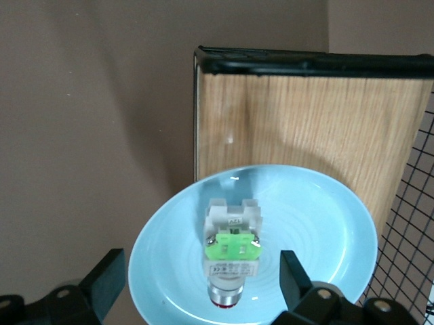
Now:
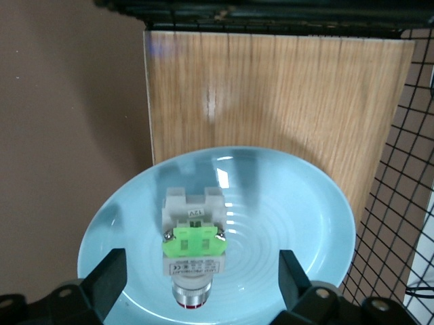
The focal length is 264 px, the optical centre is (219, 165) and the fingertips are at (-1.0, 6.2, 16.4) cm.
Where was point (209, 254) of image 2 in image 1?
[245, 258]
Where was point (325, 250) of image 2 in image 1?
[347, 261]
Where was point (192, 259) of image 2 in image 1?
[230, 262]
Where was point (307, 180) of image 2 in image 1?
[333, 195]
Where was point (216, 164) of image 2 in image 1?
[253, 179]
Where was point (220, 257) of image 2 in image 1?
[254, 262]
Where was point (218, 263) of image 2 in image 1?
[253, 266]
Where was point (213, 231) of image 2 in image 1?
[250, 238]
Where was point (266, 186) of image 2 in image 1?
[296, 200]
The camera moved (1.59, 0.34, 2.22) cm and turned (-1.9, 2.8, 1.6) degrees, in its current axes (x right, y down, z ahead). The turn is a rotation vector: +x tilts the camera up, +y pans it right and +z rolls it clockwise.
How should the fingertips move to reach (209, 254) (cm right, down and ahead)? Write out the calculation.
Match in image 1: (245, 258)
Lens distortion: small
Corrected for the turn = (245, 258) rotated by (1.9, -2.8, -1.6) degrees = (234, 247)
Parallax in x = 234 - 209 = 25 px
Pixels from centre = 234 - 219 = 15 px
Depth = (focal length × move right - pixels from centre × move ahead) / parallax = (264 × 1.59 - 15 × 2.22) / 25 = (419.76 - 33.3) / 25 = 386.46 / 25 = 15.5 cm
Right of the camera = (x - centre x) × depth / focal length = (209 - 219) × 15.5 / 264 = -0.6 cm
Down from the camera = (y - centre y) × depth / focal length = (254 - 165) × 15.5 / 264 = 5.2 cm
From the fingertips = (right, down, depth) - fingertips = (-0.6, 5.2, 15.5) - (-1.0, 6.2, 16.4) = (0.4, -1.0, -0.9) cm
If I closed now, would that point be between the fingertips? maybe
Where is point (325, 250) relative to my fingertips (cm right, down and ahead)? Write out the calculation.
Match in image 1: (347, 261)
Lens distortion: small
Corrected for the turn = (347, 261) rotated by (1.9, -2.8, -1.6) degrees = (333, 246)
Parallax in x = 333 - 325 = 8 px, too small to triangulate
Depth by eye ≈ 19.6 cm
Right of the camera = (x - centre x) × depth / focal length = (325 - 219) × 19.6 / 264 = 7.9 cm
Down from the camera = (y - centre y) × depth / focal length = (250 - 165) × 19.6 / 264 = 6.3 cm
From the fingertips = (right, down, depth) - fingertips = (7.9, 6.3, 19.6) - (-1.0, 6.2, 16.4) = (8.9, 0.1, 3.2) cm
If I closed now, would that point be between the fingertips? no
